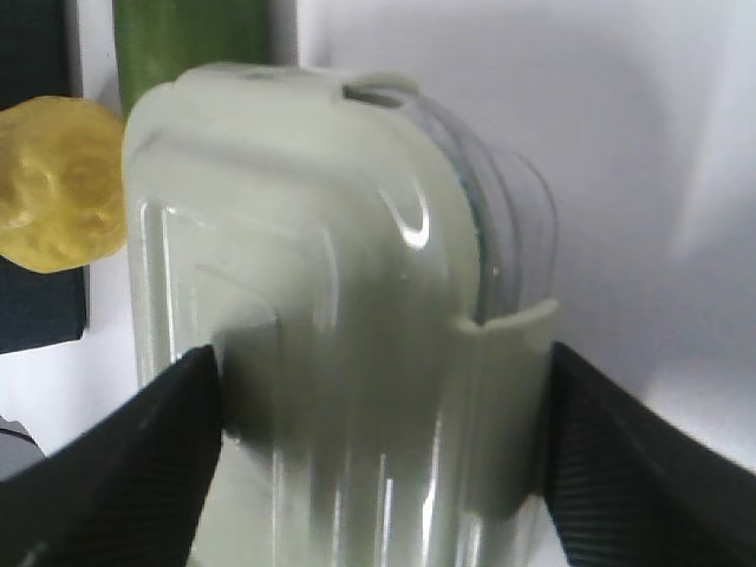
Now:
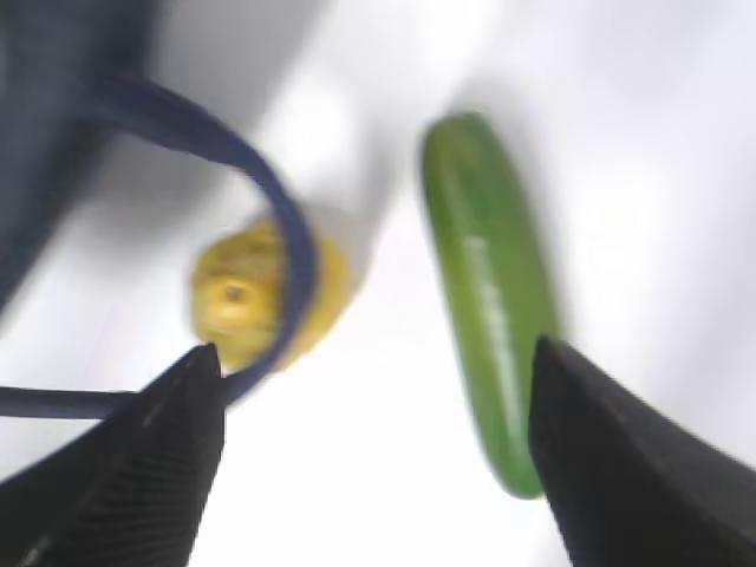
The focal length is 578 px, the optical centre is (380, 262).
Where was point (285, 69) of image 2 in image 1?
out of view
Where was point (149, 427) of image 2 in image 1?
on the gripper
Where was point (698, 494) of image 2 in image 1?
on the gripper
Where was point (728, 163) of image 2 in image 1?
out of view
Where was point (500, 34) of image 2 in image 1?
out of view
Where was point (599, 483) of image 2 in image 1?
on the gripper
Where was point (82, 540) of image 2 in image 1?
on the gripper
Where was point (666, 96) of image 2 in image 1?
out of view
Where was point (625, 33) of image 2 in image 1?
out of view
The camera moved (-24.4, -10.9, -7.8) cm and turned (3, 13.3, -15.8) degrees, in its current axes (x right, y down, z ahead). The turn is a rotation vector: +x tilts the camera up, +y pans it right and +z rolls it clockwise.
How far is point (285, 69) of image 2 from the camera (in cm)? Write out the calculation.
Match in image 1: out of view, so can't triangulate
Estimated depth ≈ 38.2 cm
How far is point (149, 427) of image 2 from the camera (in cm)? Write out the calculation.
Match in image 1: it moves with the camera, so can't triangulate
Estimated depth ≈ 8.7 cm
